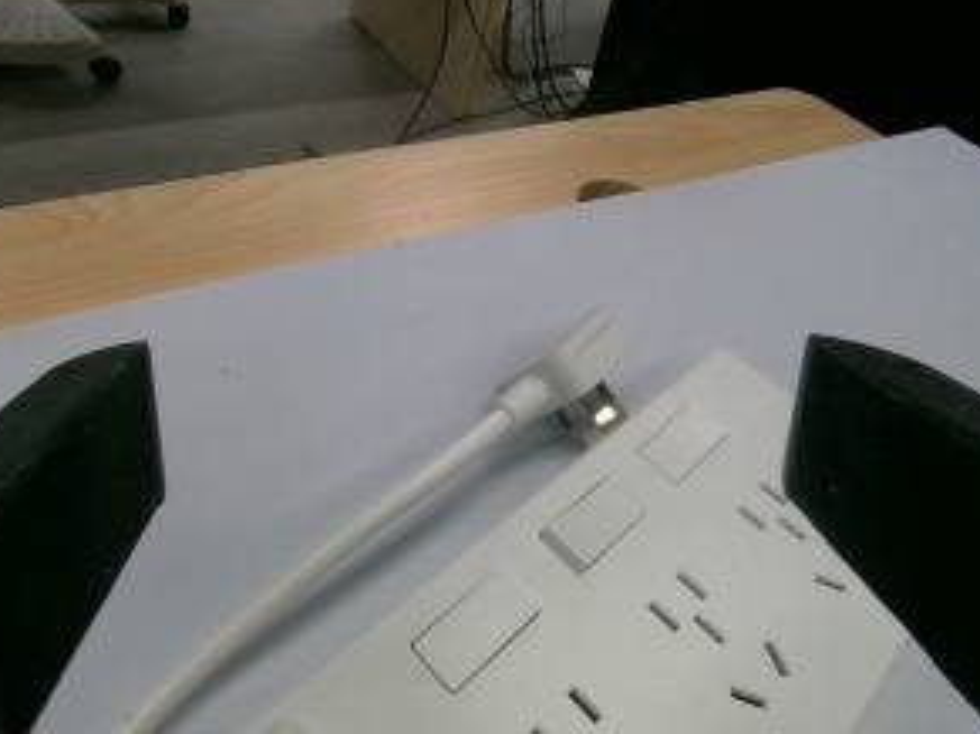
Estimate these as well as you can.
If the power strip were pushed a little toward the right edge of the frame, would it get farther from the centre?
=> yes
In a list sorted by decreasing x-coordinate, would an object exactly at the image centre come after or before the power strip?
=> after
